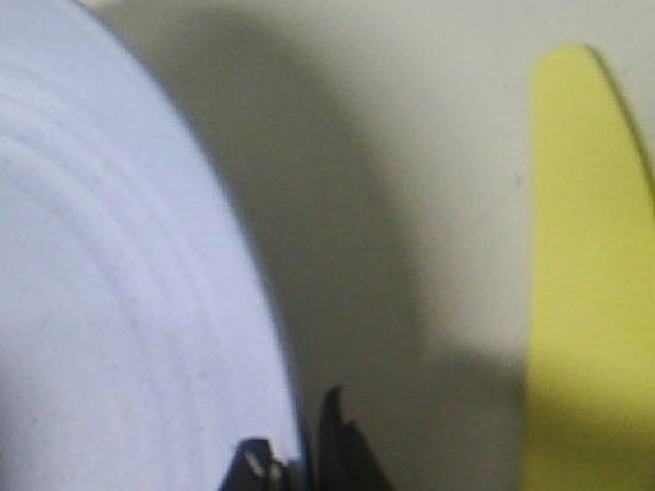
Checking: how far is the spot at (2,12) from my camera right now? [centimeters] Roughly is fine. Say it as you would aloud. Sixteen centimetres.
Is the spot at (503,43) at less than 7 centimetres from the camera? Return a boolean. False
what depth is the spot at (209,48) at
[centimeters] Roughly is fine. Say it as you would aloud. Twenty centimetres.
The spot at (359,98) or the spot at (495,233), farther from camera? The spot at (359,98).
